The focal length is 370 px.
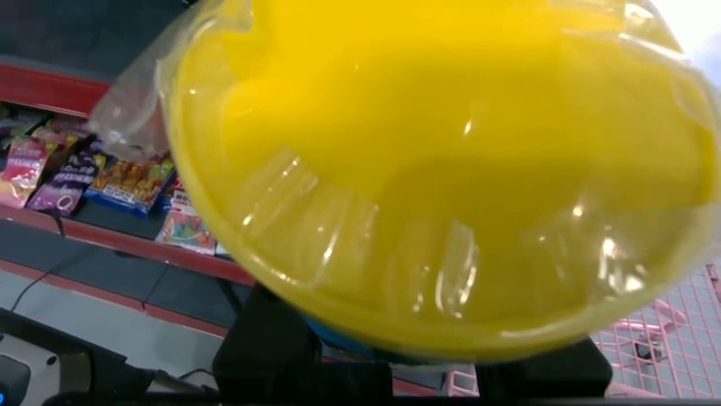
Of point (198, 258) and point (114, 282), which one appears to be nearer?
point (198, 258)

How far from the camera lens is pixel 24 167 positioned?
0.84m

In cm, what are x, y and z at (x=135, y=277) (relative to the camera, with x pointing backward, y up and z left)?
(-113.9, -23.0, 68.7)

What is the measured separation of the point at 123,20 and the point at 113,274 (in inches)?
37.92

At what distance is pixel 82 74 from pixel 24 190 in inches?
25.43

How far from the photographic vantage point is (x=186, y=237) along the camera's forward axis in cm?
73.8

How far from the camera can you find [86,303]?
1165mm

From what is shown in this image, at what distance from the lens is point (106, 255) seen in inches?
46.49

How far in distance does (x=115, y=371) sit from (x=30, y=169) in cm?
75.0

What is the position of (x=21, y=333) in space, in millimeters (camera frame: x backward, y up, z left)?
(-352, -123, 319)

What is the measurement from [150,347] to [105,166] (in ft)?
1.87

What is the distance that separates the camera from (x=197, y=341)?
3.601 ft

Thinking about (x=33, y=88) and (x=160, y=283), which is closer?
(x=33, y=88)

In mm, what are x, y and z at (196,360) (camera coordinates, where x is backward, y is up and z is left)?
(-1080, -458, 474)

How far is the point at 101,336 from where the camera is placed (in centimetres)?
111.9

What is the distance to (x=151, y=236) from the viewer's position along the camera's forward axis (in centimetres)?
75.0

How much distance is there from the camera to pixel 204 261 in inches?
29.10

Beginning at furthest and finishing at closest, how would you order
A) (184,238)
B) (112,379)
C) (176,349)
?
(176,349) > (184,238) > (112,379)

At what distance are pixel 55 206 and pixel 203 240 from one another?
13.80 inches

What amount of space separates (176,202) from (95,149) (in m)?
0.31

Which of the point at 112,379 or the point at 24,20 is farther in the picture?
the point at 24,20

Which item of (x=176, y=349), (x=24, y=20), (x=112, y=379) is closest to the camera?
(x=112, y=379)

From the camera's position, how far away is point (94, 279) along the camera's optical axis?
1.15 m
